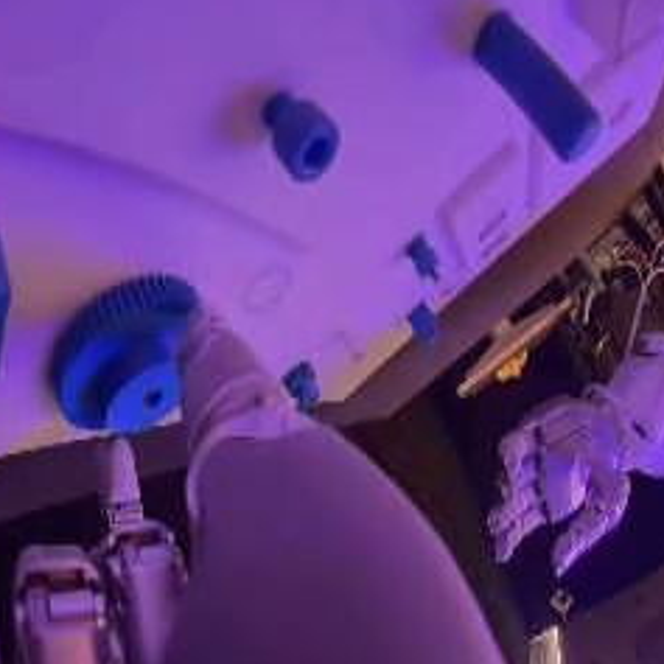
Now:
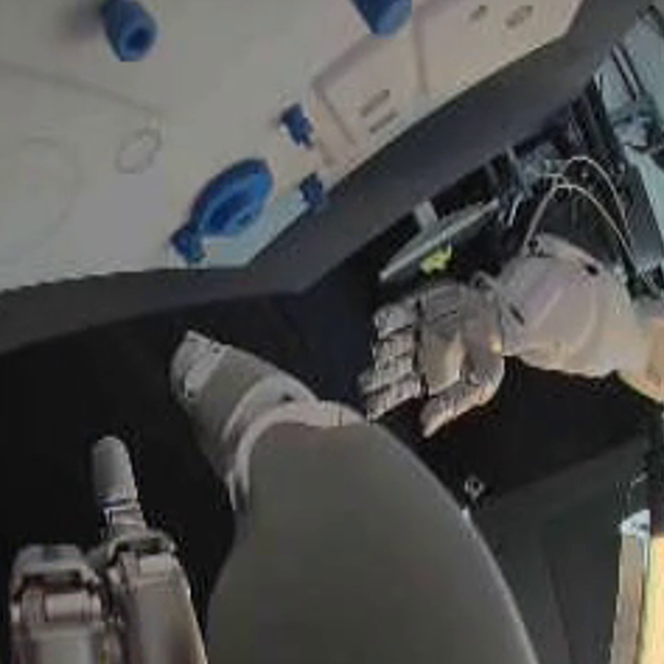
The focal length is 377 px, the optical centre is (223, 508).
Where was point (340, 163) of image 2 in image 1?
[449, 289]
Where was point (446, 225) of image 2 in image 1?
[522, 331]
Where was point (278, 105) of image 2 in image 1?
[406, 235]
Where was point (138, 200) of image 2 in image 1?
[260, 341]
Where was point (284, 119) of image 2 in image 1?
[409, 249]
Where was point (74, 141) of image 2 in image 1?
[202, 274]
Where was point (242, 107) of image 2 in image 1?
[374, 239]
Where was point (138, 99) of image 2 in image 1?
[277, 228]
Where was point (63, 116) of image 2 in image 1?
[194, 243]
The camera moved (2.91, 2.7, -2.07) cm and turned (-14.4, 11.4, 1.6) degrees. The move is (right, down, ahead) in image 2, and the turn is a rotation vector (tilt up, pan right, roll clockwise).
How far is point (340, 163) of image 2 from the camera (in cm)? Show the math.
Same point in image 1: (449, 289)
Lens distortion: too large to triangulate
Depth ≈ 27.0 cm
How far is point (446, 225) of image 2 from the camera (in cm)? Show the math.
Same point in image 1: (522, 331)
Lens distortion: too large to triangulate
Depth ≈ 123.8 cm
